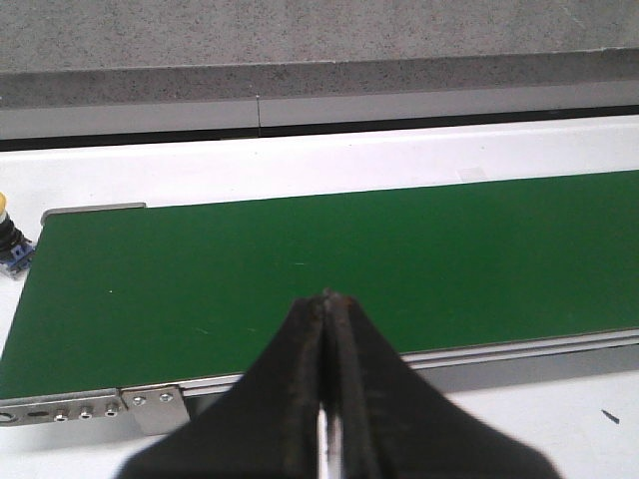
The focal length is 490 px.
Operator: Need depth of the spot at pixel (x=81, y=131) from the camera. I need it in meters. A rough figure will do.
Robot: 0.53 meters
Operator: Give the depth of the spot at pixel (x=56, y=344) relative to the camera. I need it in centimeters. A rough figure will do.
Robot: 31 centimeters
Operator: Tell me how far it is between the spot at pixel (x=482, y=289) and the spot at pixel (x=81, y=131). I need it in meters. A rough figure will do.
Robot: 0.44 meters
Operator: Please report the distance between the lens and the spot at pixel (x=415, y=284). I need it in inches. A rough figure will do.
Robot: 14 inches
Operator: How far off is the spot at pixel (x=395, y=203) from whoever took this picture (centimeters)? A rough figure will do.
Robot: 40 centimeters
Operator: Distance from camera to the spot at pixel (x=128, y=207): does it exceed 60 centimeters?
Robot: no
